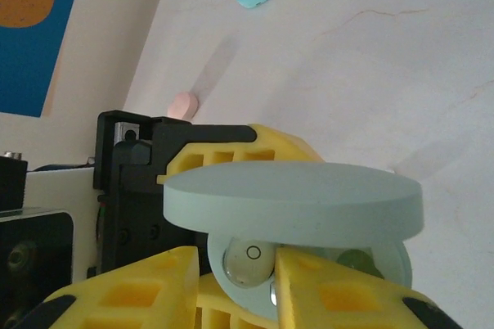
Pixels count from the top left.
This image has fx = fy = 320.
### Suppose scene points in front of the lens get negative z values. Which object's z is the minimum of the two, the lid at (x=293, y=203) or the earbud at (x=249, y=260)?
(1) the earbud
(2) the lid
(1)

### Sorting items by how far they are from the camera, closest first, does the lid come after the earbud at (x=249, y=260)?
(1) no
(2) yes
(1)

